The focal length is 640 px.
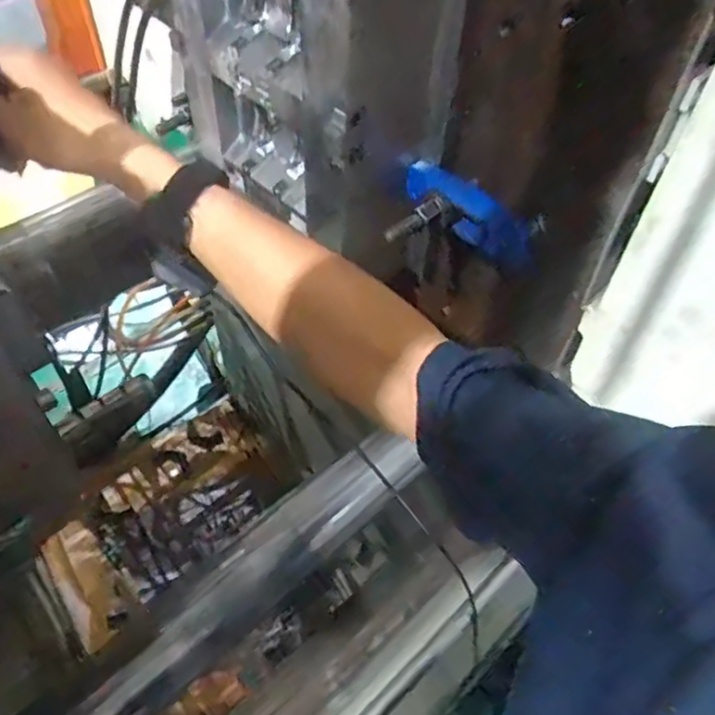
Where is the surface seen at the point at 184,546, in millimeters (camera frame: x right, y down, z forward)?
(-381, 417, 1405)

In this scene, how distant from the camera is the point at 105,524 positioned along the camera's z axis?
1.405m

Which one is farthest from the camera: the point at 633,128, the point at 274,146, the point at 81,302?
the point at 81,302

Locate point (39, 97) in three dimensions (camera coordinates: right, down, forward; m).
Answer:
(-0.204, -0.166, 0.398)

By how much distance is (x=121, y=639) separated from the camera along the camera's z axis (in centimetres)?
130.6

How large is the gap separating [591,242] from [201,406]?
4.742 ft

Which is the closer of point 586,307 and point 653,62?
point 653,62

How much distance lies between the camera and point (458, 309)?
64.6cm

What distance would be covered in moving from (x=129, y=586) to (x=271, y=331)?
113.9 cm

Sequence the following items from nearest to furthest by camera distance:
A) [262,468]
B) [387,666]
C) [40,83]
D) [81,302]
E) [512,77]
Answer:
[40,83]
[512,77]
[387,666]
[81,302]
[262,468]

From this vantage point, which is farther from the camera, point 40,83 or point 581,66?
point 581,66

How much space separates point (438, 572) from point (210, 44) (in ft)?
1.733

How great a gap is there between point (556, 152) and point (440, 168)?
0.110 m

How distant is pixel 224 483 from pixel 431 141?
1112 millimetres

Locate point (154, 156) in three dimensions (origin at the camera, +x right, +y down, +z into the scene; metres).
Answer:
(-0.132, -0.130, 0.406)

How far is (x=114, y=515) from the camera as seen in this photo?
1417 mm

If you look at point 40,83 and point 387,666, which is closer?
point 40,83

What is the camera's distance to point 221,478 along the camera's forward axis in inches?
59.36

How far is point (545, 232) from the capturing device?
573mm

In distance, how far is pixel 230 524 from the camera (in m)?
1.430

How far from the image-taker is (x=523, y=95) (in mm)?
520

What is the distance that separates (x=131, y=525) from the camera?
55.67 inches

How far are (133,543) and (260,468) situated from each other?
323mm
